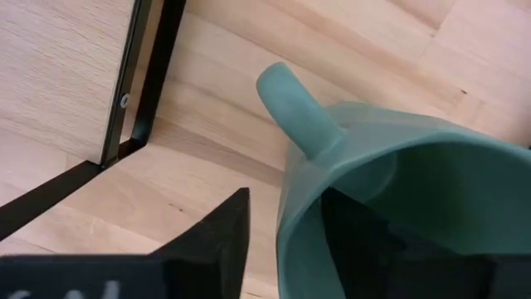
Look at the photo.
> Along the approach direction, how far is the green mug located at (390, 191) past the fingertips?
45 mm
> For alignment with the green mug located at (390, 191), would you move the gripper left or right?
Right
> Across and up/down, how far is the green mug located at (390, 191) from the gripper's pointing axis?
65 mm to the right and 24 mm down
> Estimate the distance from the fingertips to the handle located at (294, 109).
43 mm
